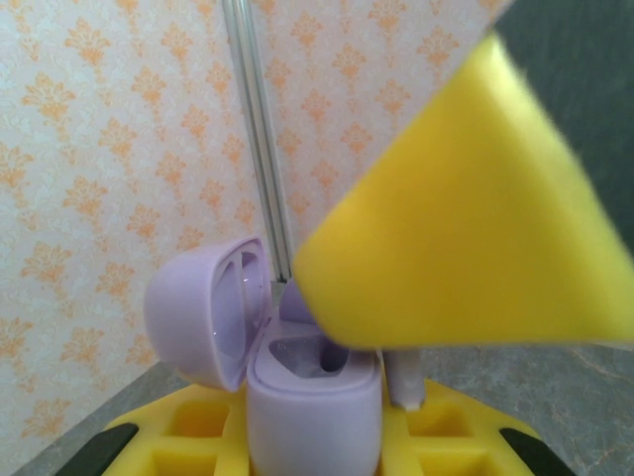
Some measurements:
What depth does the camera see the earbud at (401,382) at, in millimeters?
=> 64 mm.
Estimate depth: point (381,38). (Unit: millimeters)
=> 584 mm.
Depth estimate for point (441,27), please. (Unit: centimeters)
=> 53.8 cm.
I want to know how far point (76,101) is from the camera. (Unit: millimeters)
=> 488 mm.
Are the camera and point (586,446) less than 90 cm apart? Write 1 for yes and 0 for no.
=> 1
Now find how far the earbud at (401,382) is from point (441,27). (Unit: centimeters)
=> 59.4 cm.
